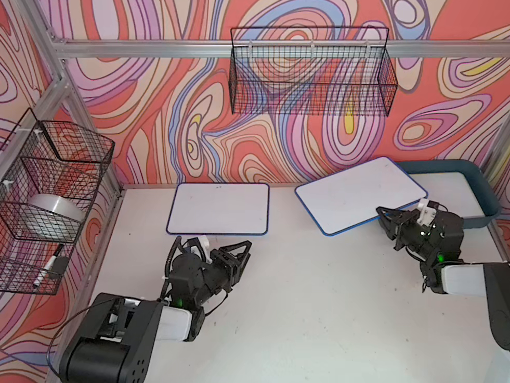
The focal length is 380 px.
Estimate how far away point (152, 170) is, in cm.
121.6
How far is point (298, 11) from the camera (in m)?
0.873
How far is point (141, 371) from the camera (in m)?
0.500
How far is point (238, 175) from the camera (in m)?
1.238
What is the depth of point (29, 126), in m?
0.807
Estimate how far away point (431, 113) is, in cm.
108.1
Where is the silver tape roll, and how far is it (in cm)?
(58, 217), 70.7 cm
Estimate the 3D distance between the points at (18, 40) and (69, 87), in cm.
15.5
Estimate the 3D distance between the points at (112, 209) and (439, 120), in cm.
103.7
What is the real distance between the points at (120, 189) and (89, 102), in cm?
30.9
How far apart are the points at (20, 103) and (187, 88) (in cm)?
38.2
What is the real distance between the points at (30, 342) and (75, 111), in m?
0.590
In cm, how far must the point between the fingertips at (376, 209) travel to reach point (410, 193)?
13.5
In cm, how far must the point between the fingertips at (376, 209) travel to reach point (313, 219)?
16.0
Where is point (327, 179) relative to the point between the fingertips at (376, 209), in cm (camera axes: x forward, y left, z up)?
11.2, 10.9, 8.7
